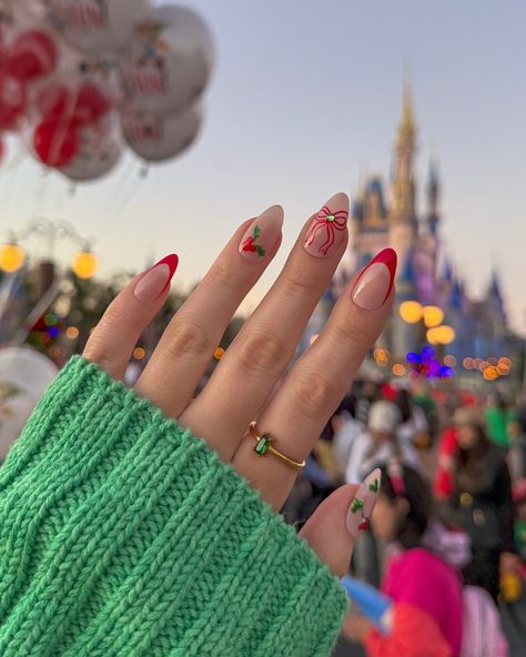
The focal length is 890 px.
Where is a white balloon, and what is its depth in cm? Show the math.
Location: (168, 61)
Edges: (150, 111), (188, 9)
Apparent size = √((188 - 150)² + (111 - 9)²) = 109 px
Physical size ≈ 36.0 cm
Depth = focal length × physical size / apparent size = 890 × 36.0 / 109 = 293.9 cm
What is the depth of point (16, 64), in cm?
292.7
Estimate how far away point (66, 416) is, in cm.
109.3
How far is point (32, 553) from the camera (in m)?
1.048
